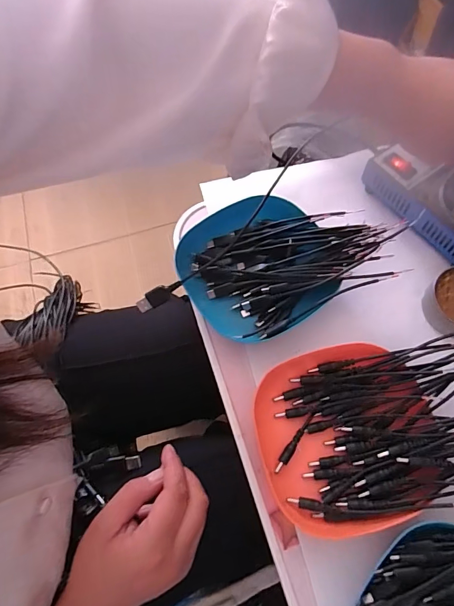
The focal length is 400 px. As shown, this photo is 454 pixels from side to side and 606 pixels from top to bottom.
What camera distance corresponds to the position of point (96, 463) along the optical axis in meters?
0.397

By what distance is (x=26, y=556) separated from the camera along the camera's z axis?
26.6cm

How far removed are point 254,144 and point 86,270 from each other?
0.829 m

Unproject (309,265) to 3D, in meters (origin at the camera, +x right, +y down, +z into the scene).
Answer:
(0.078, -0.035, 0.374)

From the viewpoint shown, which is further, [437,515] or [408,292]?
[408,292]

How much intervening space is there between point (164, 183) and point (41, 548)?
0.852 metres

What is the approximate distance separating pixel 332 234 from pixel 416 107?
4.74 inches

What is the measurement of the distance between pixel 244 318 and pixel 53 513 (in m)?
0.216

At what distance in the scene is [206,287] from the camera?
1.277 feet

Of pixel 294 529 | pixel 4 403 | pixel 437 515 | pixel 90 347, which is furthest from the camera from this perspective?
pixel 90 347

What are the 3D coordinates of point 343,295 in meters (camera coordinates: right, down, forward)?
(0.113, -0.007, 0.382)

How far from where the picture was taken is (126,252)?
1045 millimetres

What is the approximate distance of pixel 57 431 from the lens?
0.284 m

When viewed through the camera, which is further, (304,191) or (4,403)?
(304,191)

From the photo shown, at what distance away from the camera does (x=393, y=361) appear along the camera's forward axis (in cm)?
32.9

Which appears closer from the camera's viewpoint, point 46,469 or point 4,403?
point 4,403

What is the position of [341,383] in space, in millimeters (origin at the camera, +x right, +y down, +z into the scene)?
(99, 69, 339)

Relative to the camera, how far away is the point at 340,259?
1.198 ft

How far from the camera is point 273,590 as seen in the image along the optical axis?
0.591 metres

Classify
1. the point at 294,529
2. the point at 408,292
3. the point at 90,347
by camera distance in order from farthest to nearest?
1. the point at 90,347
2. the point at 408,292
3. the point at 294,529

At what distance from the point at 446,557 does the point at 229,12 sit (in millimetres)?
399

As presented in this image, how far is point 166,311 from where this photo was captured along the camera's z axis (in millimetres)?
448

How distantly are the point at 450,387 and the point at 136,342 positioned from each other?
0.294m
